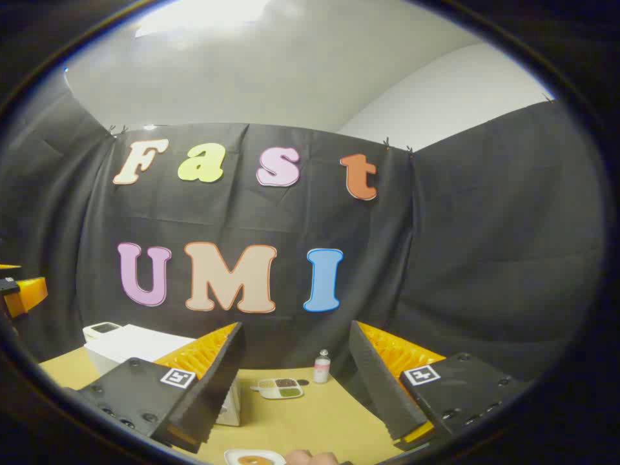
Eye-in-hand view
Nearer to camera: the surface at x=180, y=220, or the surface at x=281, y=168?
=> The surface at x=180, y=220.
Can you tell how much farther the camera is from the surface at x=414, y=146 than from the surface at x=335, y=170?
=> 15.2 cm.
Which of the surface at x=371, y=194 and the surface at x=455, y=221 is at the front, depth-wise?
=> The surface at x=455, y=221.
Find the depth of the surface at x=383, y=294.
=> 96.1 cm.
Estimate how far the surface at x=383, y=294 lies from the surface at x=371, y=194 in the physical scene.
=> 58.1 cm.
